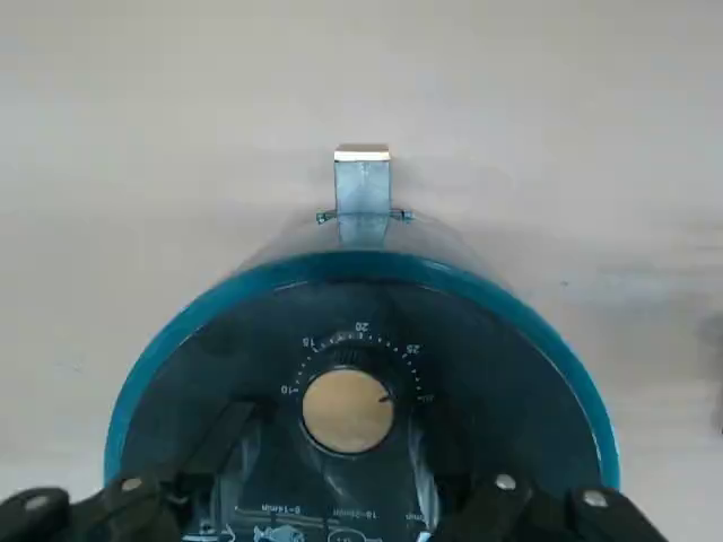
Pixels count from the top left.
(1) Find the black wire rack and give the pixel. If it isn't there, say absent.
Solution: absent
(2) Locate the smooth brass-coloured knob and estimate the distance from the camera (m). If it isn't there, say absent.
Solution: (348, 410), 0.144 m
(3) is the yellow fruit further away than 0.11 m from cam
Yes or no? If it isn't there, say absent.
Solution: absent
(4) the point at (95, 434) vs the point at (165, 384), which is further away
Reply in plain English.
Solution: Of the point at (95, 434) and the point at (165, 384), the one sitting further away is the point at (95, 434).
